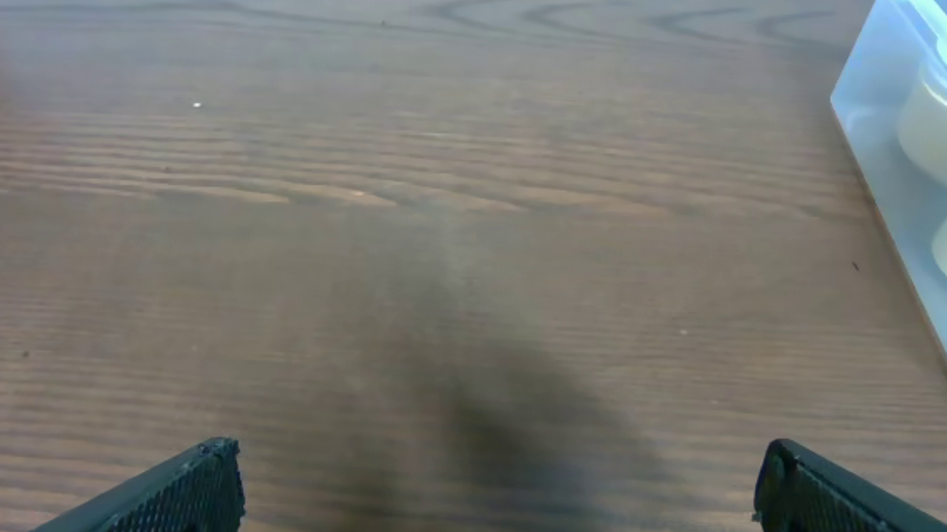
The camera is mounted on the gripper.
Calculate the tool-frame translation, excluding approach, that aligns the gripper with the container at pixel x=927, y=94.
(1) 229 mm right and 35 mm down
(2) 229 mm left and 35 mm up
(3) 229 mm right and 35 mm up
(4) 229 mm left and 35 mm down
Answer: (3)
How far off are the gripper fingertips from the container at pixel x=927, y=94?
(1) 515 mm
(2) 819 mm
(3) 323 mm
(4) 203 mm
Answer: (3)
